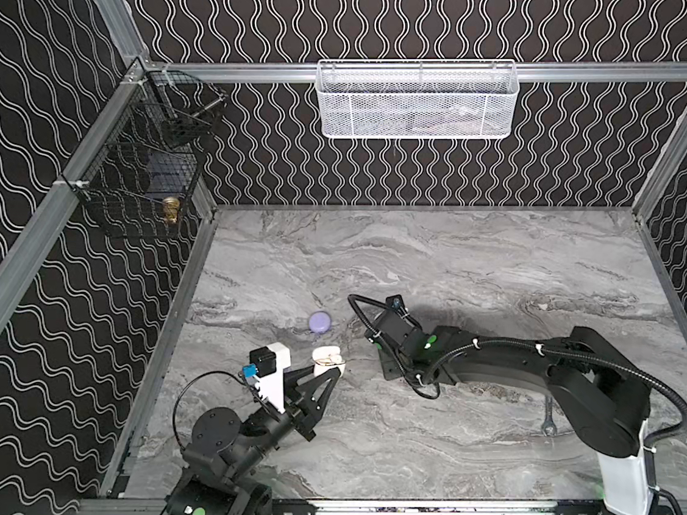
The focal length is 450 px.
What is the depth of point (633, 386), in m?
0.530
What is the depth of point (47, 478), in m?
0.711
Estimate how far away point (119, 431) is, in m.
0.904
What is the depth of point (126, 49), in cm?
89.2
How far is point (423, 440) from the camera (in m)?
0.855
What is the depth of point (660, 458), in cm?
84.0
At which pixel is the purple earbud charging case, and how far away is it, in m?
(320, 322), 1.004 m
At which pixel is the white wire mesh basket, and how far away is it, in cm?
(364, 100), 103.9 cm
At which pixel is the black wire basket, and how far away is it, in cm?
(142, 175), 95.6 cm
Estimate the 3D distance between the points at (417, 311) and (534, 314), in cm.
26.5
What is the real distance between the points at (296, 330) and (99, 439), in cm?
40.3
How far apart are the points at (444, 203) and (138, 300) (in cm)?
77.7
